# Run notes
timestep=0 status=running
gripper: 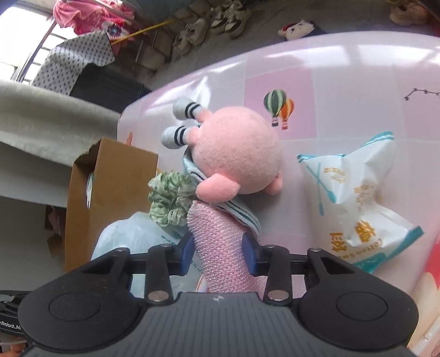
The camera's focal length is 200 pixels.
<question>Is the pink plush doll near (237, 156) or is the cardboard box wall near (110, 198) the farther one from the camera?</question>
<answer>the cardboard box wall</answer>
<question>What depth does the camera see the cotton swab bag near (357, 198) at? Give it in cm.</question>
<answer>13.0 centimetres</answer>
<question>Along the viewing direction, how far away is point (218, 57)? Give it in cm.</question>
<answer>92.7 centimetres</answer>
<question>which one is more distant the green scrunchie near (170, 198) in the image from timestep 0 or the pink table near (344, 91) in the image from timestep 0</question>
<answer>the green scrunchie</answer>
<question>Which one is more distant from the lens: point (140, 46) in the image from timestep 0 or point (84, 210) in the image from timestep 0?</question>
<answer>point (140, 46) in the image from timestep 0</answer>
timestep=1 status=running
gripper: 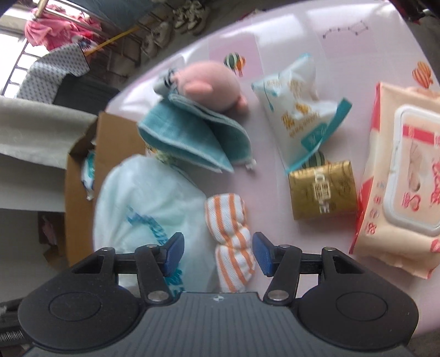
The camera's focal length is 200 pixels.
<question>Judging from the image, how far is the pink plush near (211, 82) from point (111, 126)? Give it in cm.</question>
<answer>24.2 centimetres</answer>
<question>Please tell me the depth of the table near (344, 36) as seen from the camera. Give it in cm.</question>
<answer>19.1 centimetres</answer>
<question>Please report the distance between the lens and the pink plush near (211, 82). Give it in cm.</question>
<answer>23.0 centimetres</answer>
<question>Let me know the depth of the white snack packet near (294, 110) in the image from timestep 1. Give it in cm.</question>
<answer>20.3 centimetres</answer>
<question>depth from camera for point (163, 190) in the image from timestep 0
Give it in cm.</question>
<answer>25.9 centimetres</answer>
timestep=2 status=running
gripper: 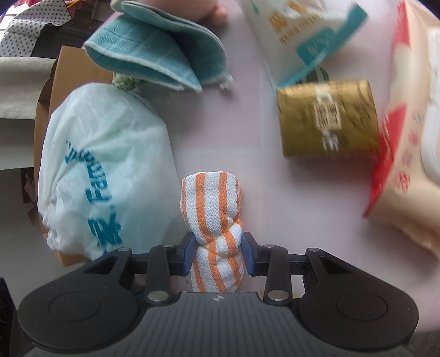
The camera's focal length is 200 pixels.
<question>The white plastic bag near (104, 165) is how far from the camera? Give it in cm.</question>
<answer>17.5 centimetres</answer>
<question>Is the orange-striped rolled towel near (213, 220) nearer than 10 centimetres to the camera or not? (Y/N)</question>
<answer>N</answer>
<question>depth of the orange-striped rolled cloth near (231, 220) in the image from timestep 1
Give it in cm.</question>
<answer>24.3 centimetres</answer>
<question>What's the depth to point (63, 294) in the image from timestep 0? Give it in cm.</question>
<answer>4.7 centimetres</answer>
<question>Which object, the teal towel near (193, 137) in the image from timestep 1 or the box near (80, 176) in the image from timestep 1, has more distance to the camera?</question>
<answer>the box</answer>
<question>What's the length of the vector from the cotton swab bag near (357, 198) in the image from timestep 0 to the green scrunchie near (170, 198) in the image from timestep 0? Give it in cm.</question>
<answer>21.0 centimetres</answer>
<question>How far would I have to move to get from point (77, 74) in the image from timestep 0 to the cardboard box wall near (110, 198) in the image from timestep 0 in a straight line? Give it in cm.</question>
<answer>91.2 centimetres</answer>
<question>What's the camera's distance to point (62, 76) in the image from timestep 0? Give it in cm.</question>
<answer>69.2 centimetres</answer>
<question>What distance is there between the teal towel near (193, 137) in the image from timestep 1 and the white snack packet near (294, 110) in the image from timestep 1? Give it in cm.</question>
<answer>13.3 centimetres</answer>
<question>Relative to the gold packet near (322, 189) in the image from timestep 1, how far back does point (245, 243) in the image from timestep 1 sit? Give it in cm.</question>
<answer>4.3 centimetres</answer>
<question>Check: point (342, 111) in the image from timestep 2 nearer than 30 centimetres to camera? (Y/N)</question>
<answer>Y</answer>
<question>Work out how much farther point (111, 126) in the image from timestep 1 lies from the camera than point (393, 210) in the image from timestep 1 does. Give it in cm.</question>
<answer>22.4 centimetres</answer>
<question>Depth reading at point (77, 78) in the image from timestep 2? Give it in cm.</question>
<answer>25.7 centimetres</answer>
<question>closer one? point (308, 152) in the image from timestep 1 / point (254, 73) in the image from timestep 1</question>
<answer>point (308, 152) in the image from timestep 1</answer>
